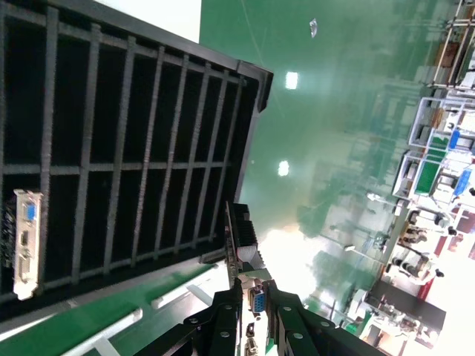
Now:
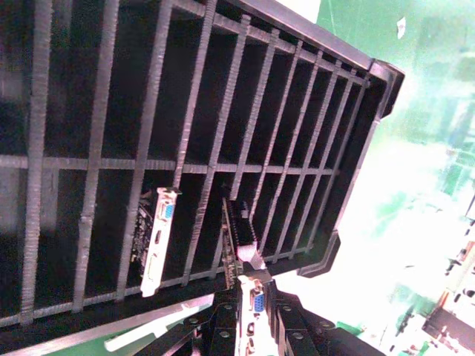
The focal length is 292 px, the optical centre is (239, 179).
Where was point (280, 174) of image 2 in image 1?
[164, 170]
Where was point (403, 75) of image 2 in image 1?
[272, 74]
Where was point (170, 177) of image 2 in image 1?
[38, 180]
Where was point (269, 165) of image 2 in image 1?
[150, 161]
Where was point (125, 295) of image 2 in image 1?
[2, 302]
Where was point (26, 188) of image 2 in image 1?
out of view
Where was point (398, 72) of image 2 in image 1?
[267, 71]
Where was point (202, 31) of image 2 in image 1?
[45, 40]
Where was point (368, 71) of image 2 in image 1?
[236, 72]
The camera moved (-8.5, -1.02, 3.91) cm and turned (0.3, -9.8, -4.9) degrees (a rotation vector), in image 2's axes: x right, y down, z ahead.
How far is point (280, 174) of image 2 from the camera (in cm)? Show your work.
Match in image 1: (164, 170)
Lens distortion: small
Corrected for the turn = (164, 170) rotated by (-0.3, 9.8, 4.9) degrees = (216, 168)
Disparity in x = 216 - 280 = -64 px
Pixels from centre = 216 - 239 = -23 px
Depth = (focal length * move right - pixels from centre * move ahead) / disparity = (292 * (-8.5) - (-23) * 3.91) / (-64) = (-2482 - (-89.93)) / (-64) = -2392.07 / (-64) = 37.4 cm
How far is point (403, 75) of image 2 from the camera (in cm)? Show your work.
Match in image 1: (272, 74)
Lens distortion: small
Corrected for the turn = (272, 74) rotated by (-0.3, 9.8, 4.9) degrees = (333, 77)
Disparity in x = 333 - 403 = -70 px
Pixels from centre = 333 - 239 = 94 px
Depth = (focal length * move right - pixels from centre * move ahead) / disparity = (292 * (-8.5) - 94 * 3.91) / (-70) = (-2482 - 367.54) / (-70) = -2849.54 / (-70) = 40.7 cm
